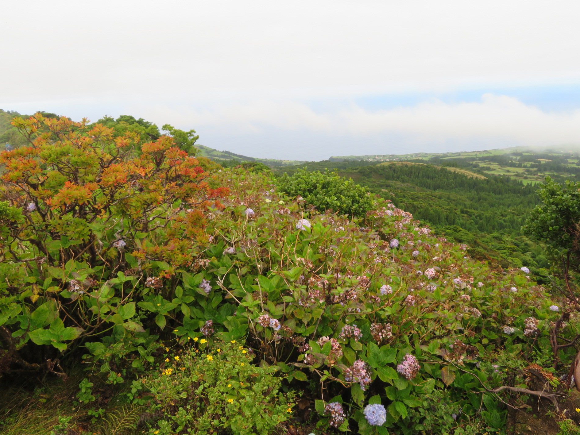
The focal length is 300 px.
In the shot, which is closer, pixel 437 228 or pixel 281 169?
pixel 437 228

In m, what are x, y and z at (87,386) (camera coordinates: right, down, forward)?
(-1.61, 1.34, 2.46)

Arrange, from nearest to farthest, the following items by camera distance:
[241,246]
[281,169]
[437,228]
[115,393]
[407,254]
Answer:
1. [115,393]
2. [241,246]
3. [407,254]
4. [437,228]
5. [281,169]

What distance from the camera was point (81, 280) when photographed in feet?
8.02

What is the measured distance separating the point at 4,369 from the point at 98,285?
812 millimetres

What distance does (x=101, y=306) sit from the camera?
260 centimetres

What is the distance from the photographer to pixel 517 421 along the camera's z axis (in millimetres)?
2538

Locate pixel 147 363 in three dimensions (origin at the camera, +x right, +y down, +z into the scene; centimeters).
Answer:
(-131, 136, 285)

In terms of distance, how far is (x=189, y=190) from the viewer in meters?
3.19

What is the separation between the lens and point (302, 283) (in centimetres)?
296

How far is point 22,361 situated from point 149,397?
1.00 metres

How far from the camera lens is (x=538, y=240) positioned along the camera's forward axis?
152 inches

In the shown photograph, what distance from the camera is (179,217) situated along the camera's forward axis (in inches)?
128

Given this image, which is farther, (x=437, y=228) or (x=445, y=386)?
(x=437, y=228)

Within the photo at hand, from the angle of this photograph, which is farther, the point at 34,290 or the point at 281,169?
the point at 281,169

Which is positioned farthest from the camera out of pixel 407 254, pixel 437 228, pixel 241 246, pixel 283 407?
pixel 437 228

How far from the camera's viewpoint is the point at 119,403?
2.49 meters

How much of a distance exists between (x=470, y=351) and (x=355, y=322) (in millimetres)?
1305

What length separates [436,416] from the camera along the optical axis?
2.44 m

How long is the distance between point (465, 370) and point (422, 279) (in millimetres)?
1174

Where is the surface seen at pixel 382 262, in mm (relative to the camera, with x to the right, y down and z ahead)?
(1288, 624, 4165)

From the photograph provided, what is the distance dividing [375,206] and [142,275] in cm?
764

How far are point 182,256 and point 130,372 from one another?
1106 mm
